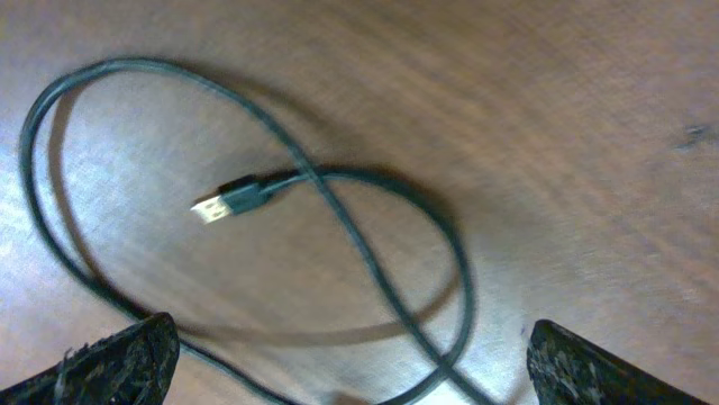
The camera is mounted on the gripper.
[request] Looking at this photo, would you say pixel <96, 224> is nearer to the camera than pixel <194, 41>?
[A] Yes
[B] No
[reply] B
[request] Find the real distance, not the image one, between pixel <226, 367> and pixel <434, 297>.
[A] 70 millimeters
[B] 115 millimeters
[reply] B
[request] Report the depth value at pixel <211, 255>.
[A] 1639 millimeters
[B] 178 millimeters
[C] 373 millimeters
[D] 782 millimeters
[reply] B
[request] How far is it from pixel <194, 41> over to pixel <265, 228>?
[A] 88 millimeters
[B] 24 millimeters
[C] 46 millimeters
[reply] A
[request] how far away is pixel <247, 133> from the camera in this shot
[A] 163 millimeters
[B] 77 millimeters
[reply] A
